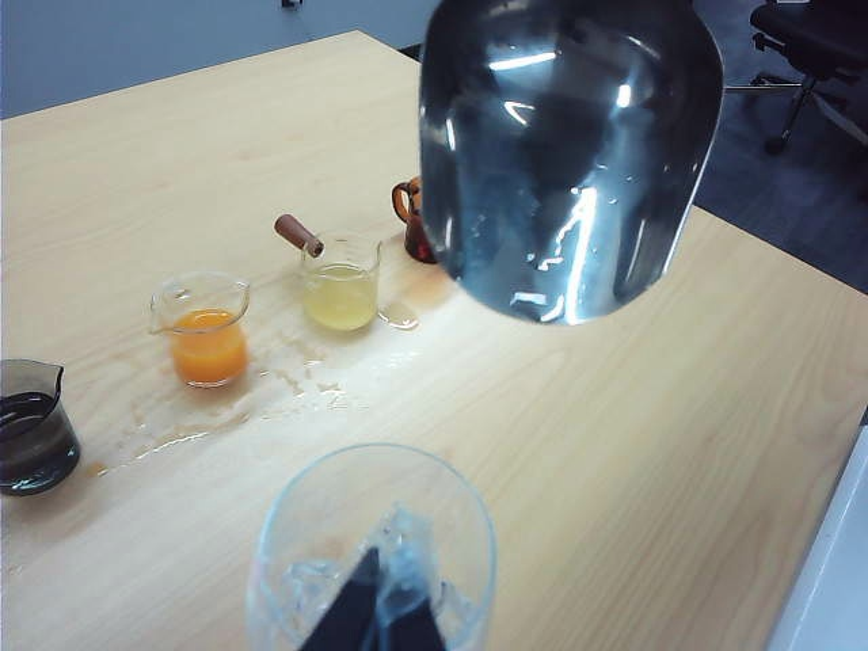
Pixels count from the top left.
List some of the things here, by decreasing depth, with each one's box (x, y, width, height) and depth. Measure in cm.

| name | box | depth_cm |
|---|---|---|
| black office chair | [727, 0, 141, 155] | 228.5 |
| brown glass mug | [392, 176, 45, 87] | 56.6 |
| glass cup with yellow liquid | [302, 232, 79, 99] | 47.5 |
| glass cup with orange liquid | [151, 271, 99, 117] | 43.7 |
| clear drinking glass | [247, 443, 249, 208] | 37.6 |
| glass cup with dark liquid | [0, 359, 80, 136] | 35.1 |
| ice cube | [433, 580, 42, 64] | 35.1 |
| ice cube | [278, 560, 65, 82] | 35.0 |
| metal ice scoop | [420, 0, 303, 324] | 25.6 |

